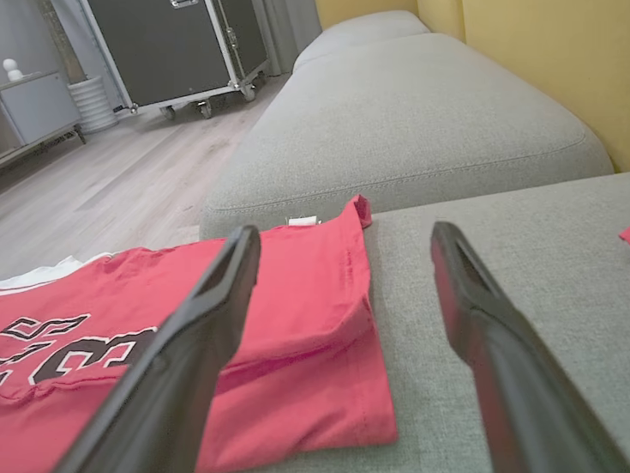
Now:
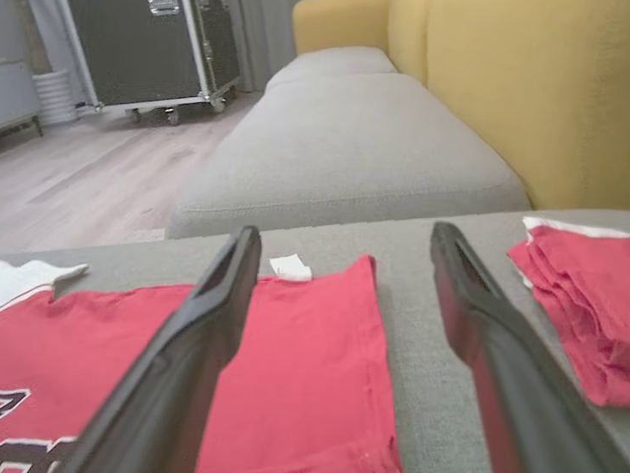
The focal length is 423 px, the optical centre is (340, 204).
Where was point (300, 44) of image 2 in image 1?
[324, 17]
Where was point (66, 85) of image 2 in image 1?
[102, 91]
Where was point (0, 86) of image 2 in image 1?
[39, 99]
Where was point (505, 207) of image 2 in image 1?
[584, 171]
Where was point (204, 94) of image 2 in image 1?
[233, 83]
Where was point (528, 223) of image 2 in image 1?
out of view
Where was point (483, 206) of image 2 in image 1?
[557, 172]
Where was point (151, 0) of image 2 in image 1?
out of view
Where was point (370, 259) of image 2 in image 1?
hidden
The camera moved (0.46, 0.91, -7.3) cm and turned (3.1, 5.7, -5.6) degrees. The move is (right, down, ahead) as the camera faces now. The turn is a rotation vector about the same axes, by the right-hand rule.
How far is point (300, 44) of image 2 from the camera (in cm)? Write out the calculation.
Match in image 1: (324, 17)
Lens distortion: small
Corrected for the turn = (324, 17) rotated by (-3.1, -5.7, 5.6) degrees = (299, 40)
Parallax in y = 40 - 44 = -4 px, too small to triangulate
Depth by eye ≈ 271.6 cm
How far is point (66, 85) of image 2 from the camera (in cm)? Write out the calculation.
Match in image 1: (102, 91)
Lens distortion: small
Corrected for the turn = (102, 91) rotated by (-3.1, -5.7, 5.6) degrees = (59, 83)
Parallax in x = 59 - 66 = -7 px, too small to triangulate
Depth by eye ≈ 292.2 cm
